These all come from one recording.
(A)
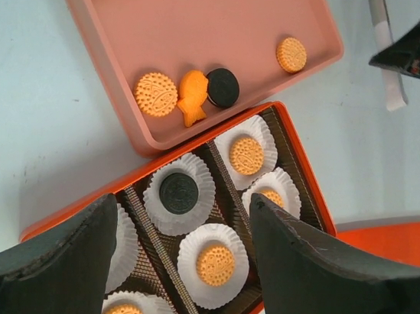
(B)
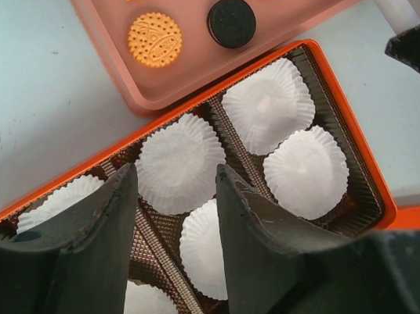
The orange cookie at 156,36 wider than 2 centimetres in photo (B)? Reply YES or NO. YES.
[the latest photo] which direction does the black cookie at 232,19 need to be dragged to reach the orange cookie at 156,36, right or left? left
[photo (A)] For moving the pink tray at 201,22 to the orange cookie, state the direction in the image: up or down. down
